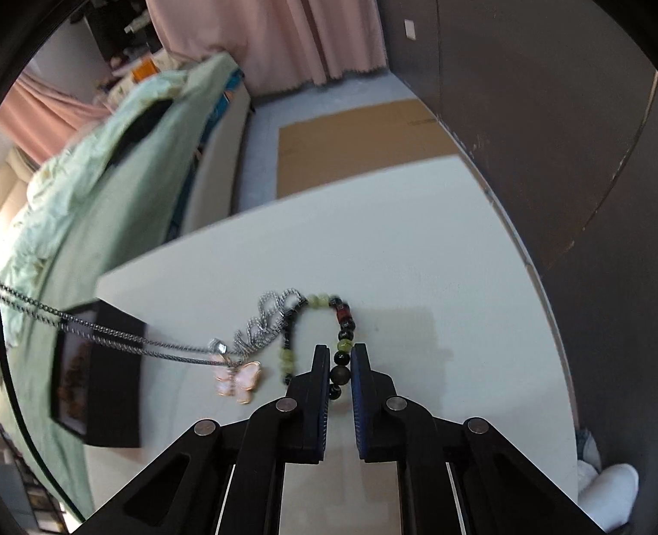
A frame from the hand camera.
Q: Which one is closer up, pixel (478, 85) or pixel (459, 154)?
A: pixel (478, 85)
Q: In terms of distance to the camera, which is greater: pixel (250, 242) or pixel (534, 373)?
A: pixel (250, 242)
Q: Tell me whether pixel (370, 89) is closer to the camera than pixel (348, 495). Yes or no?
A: no
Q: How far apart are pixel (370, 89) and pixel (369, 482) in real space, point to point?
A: 1469 millimeters
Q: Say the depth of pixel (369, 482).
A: 104 millimeters
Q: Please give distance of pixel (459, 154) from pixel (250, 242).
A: 845 millimeters
